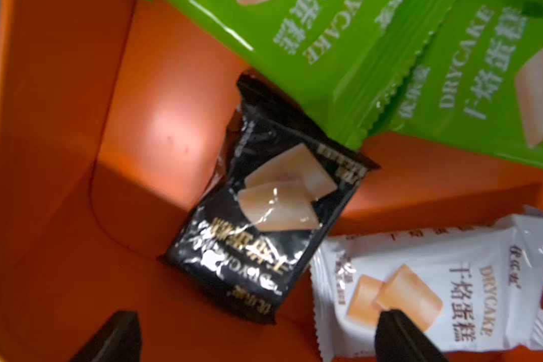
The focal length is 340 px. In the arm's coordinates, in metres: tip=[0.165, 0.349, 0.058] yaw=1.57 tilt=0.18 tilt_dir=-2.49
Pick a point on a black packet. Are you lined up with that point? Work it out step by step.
Black packet: at (268, 212)
Spot straight below the gripper: (251, 275)
Offset right in the image ≈ 0.005 m
Offset up in the image ≈ 0.024 m
Image right, in the arm's axes = (cos(yaw), sin(yaw)) = (cos(1.57), sin(1.57)) = (0.001, 1.000)
Image up, in the arm's axes = (-sin(yaw), cos(yaw)) = (-1.000, 0.001)
Move = offset right * image right + offset up * image up = 0.005 * (0.001, 1.000) + 0.024 * (-1.000, 0.001) = (-0.024, 0.005) m
Target = tip + move = (0.165, 0.349) + (-0.024, 0.005) = (0.141, 0.354) m
Length of the move = sqrt((-0.024)^2 + 0.005^2) = 0.025 m
Lined up (within 0.02 m)? 0.025 >= 0.02, so no
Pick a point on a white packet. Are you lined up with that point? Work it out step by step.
White packet: at (437, 290)
Spot straight below the gripper: (251, 275)
Offset right in the image ≈ 0.065 m
Offset up in the image ≈ -0.004 m
Image right, in the arm's axes = (cos(yaw), sin(yaw)) = (cos(1.57), sin(1.57)) = (0.001, 1.000)
Image up, in the arm's axes = (-sin(yaw), cos(yaw)) = (-1.000, 0.001)
Move = offset right * image right + offset up * image up = 0.065 * (0.001, 1.000) + (-0.004) * (-1.000, 0.001) = (0.004, 0.065) m
Target = tip + move = (0.165, 0.349) + (0.004, 0.065) = (0.169, 0.414) m
Length of the move = sqrt(0.004^2 + 0.065^2) = 0.065 m
Lined up (within 0.02 m)? 0.065 >= 0.02, so no
